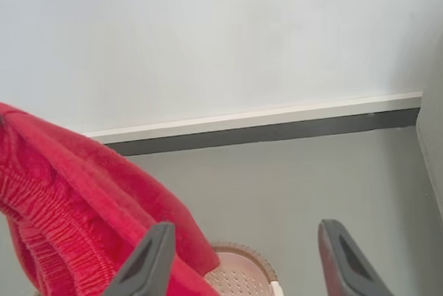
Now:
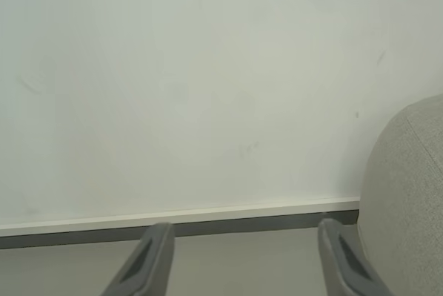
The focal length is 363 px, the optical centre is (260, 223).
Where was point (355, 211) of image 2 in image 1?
[415, 110]
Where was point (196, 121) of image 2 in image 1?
[218, 0]
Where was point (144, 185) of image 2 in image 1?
[162, 89]
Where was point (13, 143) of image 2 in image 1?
[9, 45]
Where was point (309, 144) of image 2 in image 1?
[360, 24]
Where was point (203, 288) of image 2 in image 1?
[235, 206]
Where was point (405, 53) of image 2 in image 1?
out of view
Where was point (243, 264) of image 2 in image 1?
[279, 178]
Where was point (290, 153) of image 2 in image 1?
[336, 39]
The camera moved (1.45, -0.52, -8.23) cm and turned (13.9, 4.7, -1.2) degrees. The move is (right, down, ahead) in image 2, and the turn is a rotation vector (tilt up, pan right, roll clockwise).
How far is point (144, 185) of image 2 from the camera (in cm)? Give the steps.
Match in image 1: (162, 89)
Lens distortion: small
Without the rotation = (162, 89) rotated by (-13.9, -4.7, 1.2) degrees = (138, 178)
Parallax in y = 178 − 185 = -7 px, too small to triangulate
Depth by eye ≈ 74.2 cm
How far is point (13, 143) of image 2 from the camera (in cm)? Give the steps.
Match in image 1: (9, 45)
Lens distortion: too large to triangulate
Depth by eye ≈ 68.3 cm
